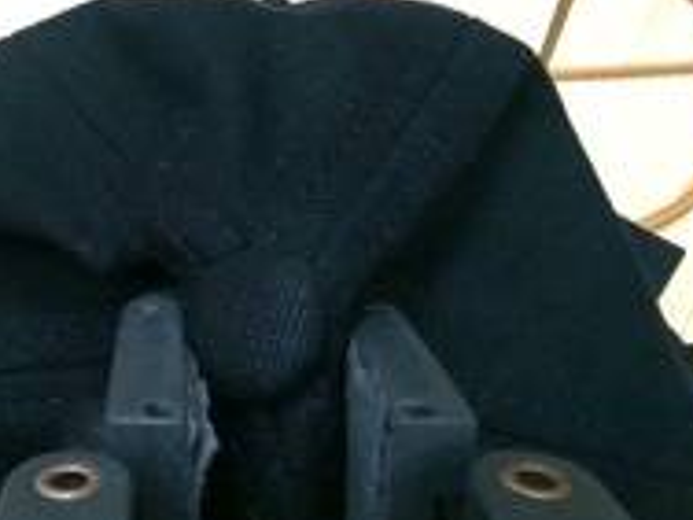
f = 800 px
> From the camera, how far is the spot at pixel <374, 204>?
10.9 cm.
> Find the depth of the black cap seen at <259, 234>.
10.5 cm.
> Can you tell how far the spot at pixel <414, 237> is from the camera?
11.5 cm.
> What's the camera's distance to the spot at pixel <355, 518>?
9.0 cm.
